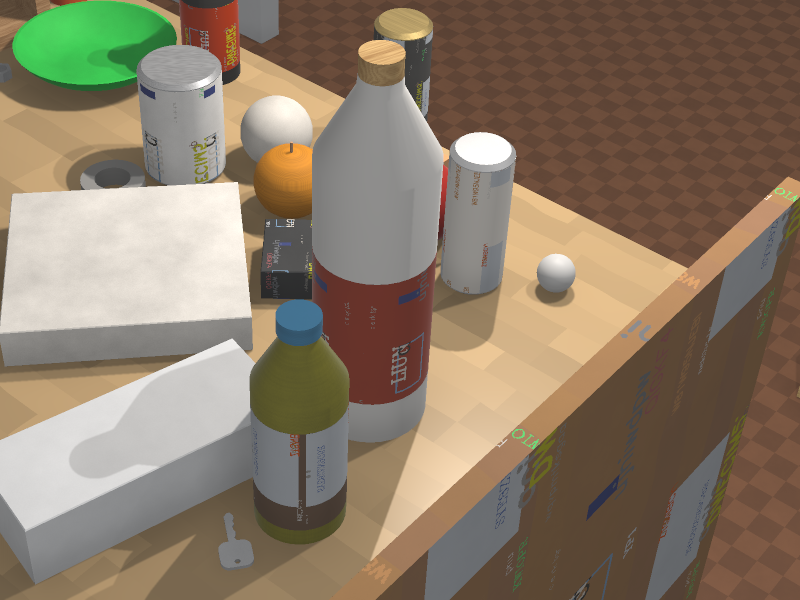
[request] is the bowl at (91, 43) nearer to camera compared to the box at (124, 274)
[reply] no
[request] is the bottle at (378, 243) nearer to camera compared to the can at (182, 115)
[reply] yes
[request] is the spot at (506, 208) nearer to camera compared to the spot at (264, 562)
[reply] no
